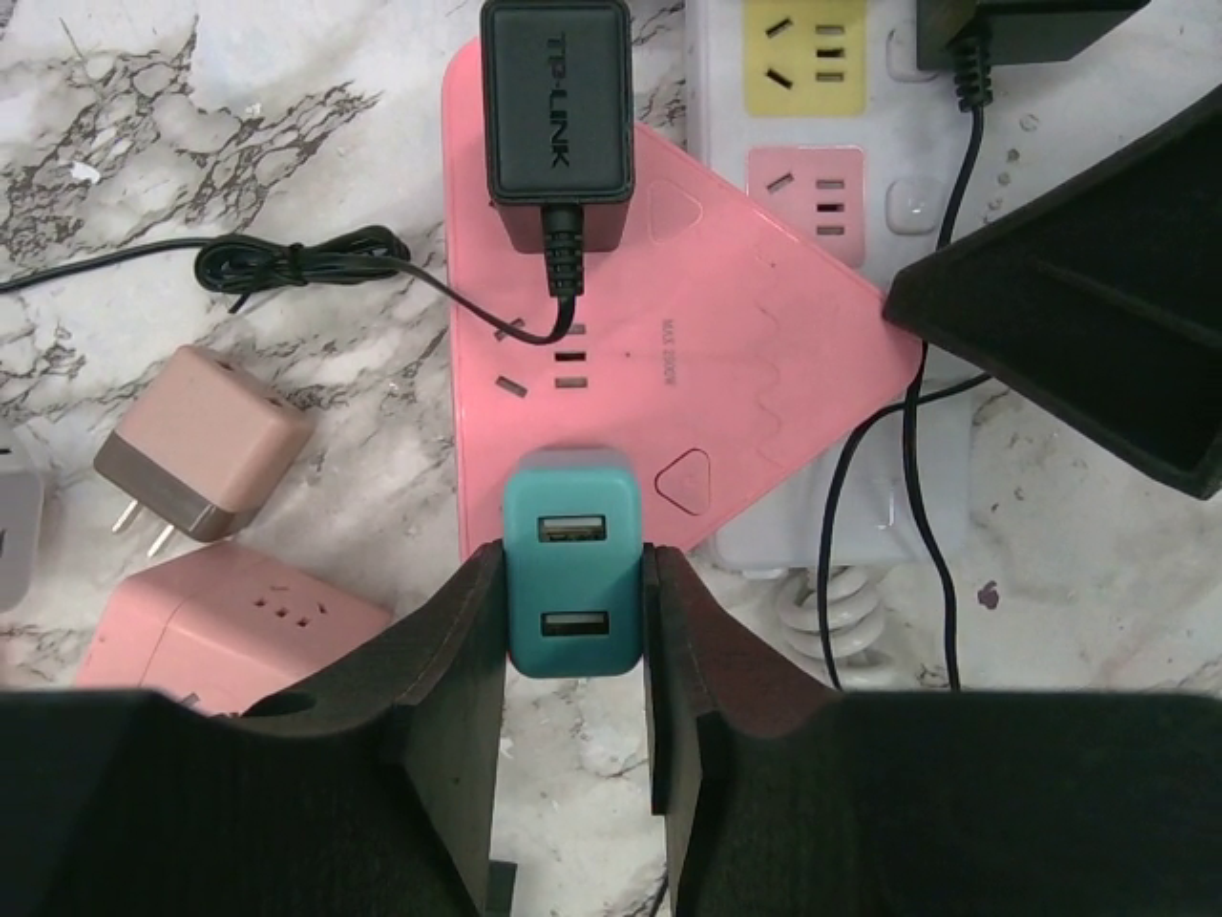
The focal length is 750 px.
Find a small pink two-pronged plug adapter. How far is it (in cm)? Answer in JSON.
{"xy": [205, 444], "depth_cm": 21.1}
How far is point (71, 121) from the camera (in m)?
0.227
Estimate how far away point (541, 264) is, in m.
0.178
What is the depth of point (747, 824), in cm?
5.8
